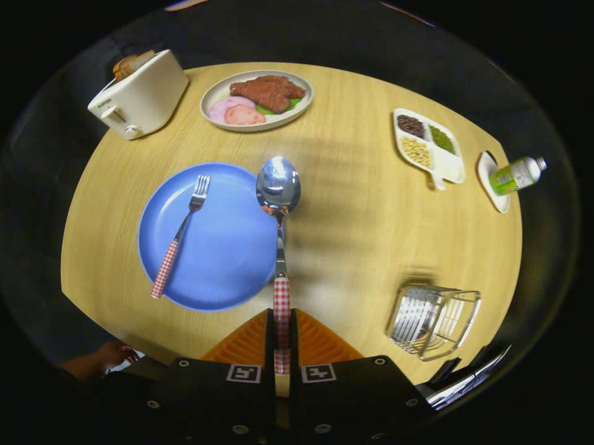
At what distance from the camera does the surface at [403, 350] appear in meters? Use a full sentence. The camera is separated from the surface at [403, 350] by 0.22 m.
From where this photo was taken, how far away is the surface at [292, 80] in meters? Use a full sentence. The surface at [292, 80] appears at a camera distance of 0.30 m.
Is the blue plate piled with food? No, there's no food on it.
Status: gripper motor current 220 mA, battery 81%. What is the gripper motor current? 220 mA
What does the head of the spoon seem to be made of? Shiny metal
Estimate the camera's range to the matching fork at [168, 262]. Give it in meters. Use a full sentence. The camera sees the matching fork at [168, 262] at a depth of 0.21 m.
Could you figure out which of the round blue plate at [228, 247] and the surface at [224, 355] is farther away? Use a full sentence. Between the round blue plate at [228, 247] and the surface at [224, 355], the object deeper in the scene is the round blue plate at [228, 247].
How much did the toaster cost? I can't tell the toaster's price from a photo.
